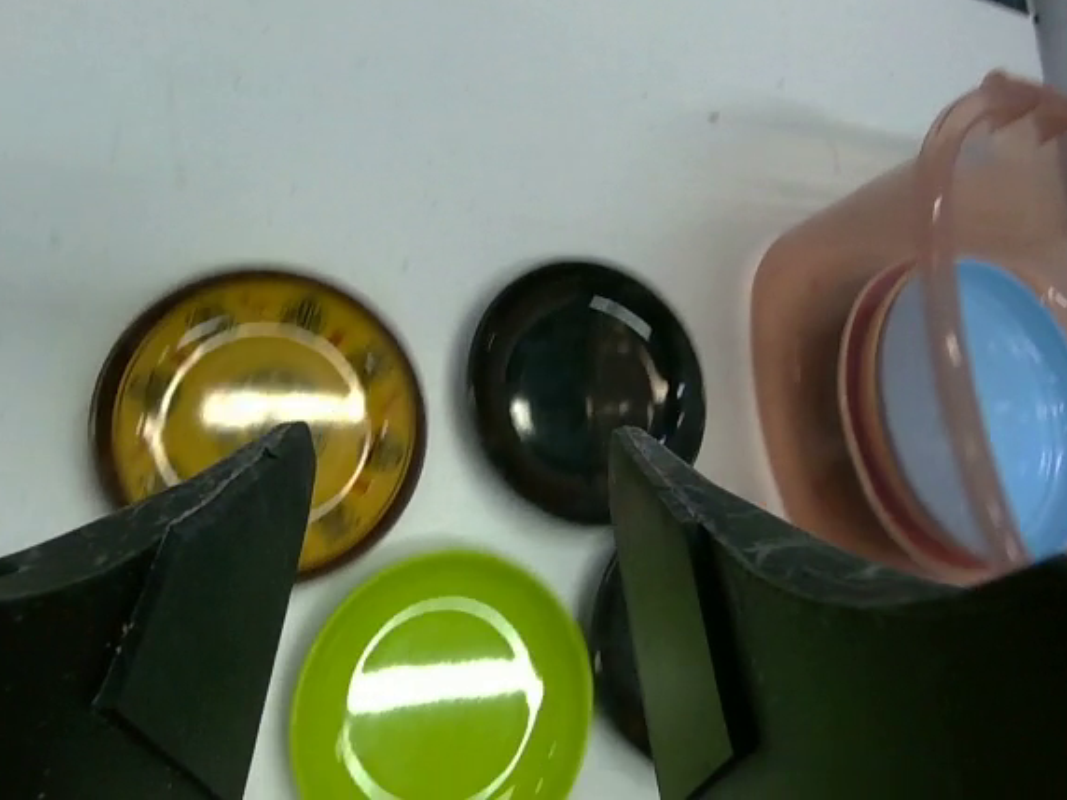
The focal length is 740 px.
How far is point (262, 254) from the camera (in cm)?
36.7
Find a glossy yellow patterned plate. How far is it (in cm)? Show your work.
Location: (239, 353)
Edges: (114, 349), (418, 472)
Size in the image = √((418 - 114)² + (472 - 349)²) = 328 px
Actual size ≈ 15.0 cm
Distance from the camera = focal length × actual size / size in the image = 740 × 15.0 / 328 = 33.8 cm
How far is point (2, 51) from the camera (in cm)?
33.9
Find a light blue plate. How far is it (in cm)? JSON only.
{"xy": [1030, 381], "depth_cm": 49.8}
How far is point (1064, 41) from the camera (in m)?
0.712
